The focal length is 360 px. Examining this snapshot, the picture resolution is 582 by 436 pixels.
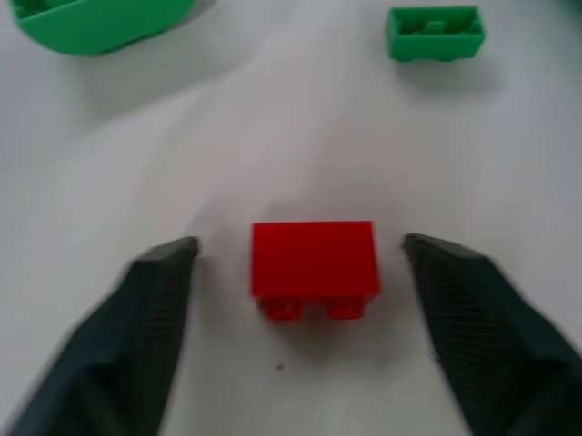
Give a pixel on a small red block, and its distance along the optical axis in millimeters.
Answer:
(314, 256), 89 millimeters

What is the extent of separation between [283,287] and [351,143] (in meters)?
0.062

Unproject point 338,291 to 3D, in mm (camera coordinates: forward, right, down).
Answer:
(86, 13, 18)

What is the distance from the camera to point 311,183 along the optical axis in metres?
0.119

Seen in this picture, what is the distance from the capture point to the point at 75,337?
0.203 ft

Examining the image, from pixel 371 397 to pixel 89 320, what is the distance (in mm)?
69

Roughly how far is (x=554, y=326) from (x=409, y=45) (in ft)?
0.326

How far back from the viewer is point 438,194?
11.4cm

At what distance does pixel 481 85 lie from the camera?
0.425 ft

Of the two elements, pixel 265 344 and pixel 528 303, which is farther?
pixel 265 344

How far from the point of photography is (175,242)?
0.307ft

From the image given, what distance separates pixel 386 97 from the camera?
0.131 metres

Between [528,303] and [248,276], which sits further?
[248,276]

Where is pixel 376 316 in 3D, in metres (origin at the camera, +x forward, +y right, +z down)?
(0.100, 0.025, 0.028)

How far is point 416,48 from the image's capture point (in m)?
0.125

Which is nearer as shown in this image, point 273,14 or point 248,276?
point 248,276

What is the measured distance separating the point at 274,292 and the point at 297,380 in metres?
0.028

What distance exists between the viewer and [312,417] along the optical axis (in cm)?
9.1
